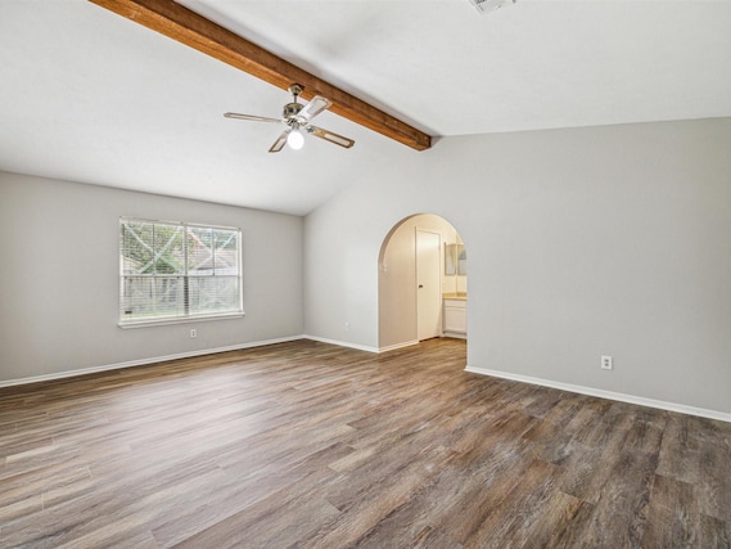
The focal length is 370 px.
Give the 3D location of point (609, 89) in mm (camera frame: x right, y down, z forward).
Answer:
(1964, -1495, 3090)

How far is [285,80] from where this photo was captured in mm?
3065

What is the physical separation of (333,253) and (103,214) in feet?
11.2

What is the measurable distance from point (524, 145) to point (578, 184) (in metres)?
0.74

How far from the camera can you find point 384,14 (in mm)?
2374

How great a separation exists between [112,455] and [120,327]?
2.82 metres

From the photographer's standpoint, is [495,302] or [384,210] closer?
[495,302]

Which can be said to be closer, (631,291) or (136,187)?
(631,291)

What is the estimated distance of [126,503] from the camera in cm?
197

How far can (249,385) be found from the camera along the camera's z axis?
13.5ft

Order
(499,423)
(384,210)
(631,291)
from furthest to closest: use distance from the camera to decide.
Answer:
(384,210), (631,291), (499,423)

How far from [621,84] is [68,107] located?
4.66 metres

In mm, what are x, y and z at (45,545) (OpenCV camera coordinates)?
(-1483, 1255, 1642)

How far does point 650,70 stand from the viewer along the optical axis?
2.75m

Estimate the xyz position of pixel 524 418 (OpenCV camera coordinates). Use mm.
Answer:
(1358, 1234, 3244)

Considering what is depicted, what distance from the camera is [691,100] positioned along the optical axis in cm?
313

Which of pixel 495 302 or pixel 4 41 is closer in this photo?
pixel 4 41

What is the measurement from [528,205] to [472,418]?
8.11 feet

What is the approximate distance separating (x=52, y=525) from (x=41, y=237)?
3.75 meters

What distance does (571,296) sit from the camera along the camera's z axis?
4.04 m

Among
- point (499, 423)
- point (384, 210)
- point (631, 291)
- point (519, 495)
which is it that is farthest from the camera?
point (384, 210)

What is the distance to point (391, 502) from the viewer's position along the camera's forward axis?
6.68 feet

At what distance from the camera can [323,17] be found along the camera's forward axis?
246 cm
